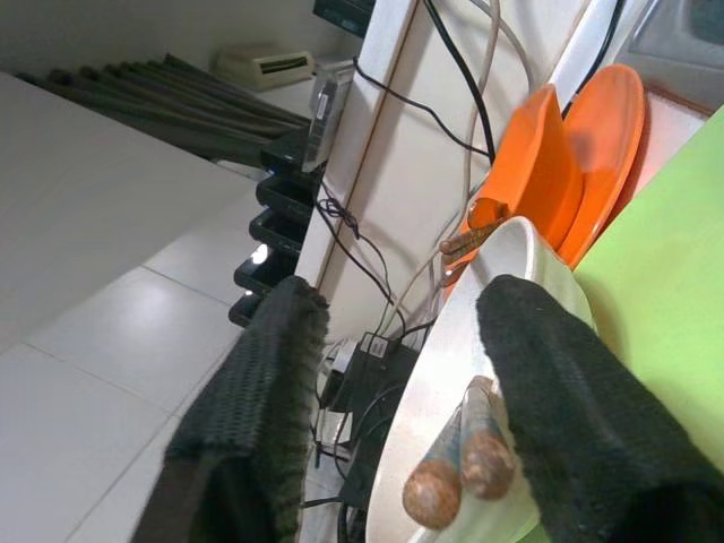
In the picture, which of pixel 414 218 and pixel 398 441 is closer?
pixel 398 441

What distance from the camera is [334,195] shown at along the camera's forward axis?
0.608 meters

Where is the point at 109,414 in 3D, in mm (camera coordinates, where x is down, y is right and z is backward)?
(233, -420, -741)

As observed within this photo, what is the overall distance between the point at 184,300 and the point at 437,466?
3.231 feet

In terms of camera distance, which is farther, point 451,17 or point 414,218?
point 414,218

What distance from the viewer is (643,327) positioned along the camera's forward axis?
7.69 inches

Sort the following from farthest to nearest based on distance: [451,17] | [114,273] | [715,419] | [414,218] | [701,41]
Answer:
[114,273] > [414,218] > [451,17] > [701,41] > [715,419]

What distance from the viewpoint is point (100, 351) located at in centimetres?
83.4

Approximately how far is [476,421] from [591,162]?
332mm

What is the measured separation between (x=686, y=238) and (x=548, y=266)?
63 mm

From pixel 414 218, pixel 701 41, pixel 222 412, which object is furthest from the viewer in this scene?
pixel 414 218

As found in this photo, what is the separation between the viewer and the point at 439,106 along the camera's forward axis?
0.544m

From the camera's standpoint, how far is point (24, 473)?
0.635 metres

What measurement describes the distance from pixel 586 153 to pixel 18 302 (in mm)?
1003

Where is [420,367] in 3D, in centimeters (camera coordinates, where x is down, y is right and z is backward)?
(6.5, 3.8, -31.2)

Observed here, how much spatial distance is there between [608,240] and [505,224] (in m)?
0.068

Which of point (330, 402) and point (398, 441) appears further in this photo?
point (330, 402)

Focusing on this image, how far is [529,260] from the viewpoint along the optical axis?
0.597ft

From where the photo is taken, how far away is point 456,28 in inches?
19.68

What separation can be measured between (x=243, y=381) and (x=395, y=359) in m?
0.601

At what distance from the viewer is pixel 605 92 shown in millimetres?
362

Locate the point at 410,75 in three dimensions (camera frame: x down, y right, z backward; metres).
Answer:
(-0.237, 0.055, -0.539)

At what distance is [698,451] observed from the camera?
61 mm
